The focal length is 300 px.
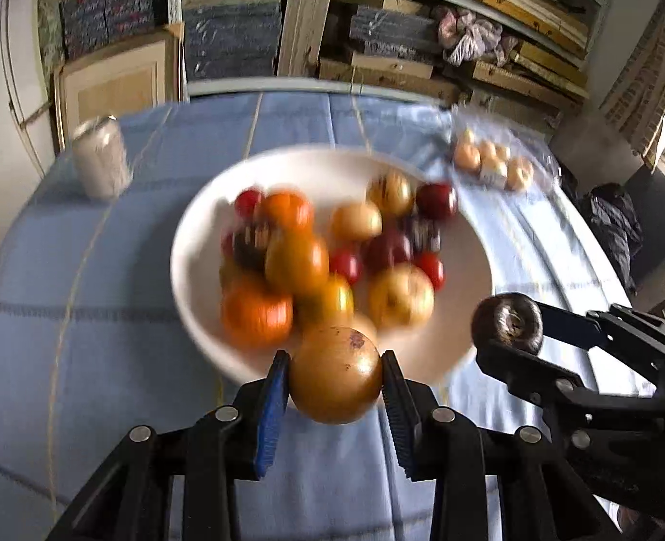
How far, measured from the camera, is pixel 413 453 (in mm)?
67

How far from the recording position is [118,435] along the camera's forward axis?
5.60 inches

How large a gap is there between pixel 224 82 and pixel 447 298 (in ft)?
4.083

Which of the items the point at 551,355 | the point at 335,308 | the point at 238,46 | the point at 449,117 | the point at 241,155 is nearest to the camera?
the point at 335,308

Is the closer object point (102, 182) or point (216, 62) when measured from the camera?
point (102, 182)

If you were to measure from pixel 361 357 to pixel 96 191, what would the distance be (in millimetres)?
338

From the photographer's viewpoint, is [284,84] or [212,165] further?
[284,84]

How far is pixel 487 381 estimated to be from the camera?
0.201 meters

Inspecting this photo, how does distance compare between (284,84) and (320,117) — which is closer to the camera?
(320,117)

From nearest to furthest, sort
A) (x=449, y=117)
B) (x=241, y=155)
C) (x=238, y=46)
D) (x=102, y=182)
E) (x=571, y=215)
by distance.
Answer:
(x=102, y=182)
(x=241, y=155)
(x=571, y=215)
(x=449, y=117)
(x=238, y=46)

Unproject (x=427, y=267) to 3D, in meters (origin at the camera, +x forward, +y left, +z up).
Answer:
(0.216, -0.071, 0.003)

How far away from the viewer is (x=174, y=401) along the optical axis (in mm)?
166

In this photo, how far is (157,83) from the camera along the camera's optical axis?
82.1 cm

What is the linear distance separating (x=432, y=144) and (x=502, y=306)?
35.0 centimetres

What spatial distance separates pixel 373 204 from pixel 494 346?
0.161 m

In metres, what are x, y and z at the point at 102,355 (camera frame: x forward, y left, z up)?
(0.172, 0.179, -0.063)

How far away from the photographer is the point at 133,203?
26.7cm

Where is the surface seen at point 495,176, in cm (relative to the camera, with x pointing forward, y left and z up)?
(35.0, -22.3, 13.1)

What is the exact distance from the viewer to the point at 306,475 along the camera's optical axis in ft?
0.499

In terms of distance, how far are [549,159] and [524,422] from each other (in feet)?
1.185

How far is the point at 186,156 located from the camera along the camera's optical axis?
1.056ft

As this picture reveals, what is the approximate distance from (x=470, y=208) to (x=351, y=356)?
290mm

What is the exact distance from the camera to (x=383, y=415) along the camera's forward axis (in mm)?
180
